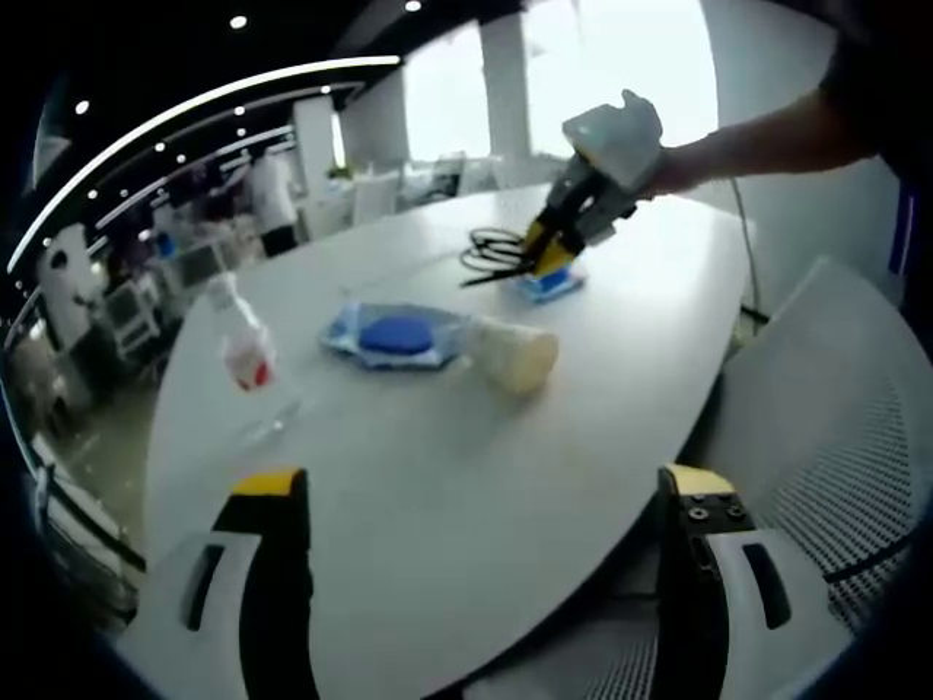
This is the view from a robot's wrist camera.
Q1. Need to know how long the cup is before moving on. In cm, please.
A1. Somewhere around 9.3 cm.

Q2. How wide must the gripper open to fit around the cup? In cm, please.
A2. roughly 6.5 cm

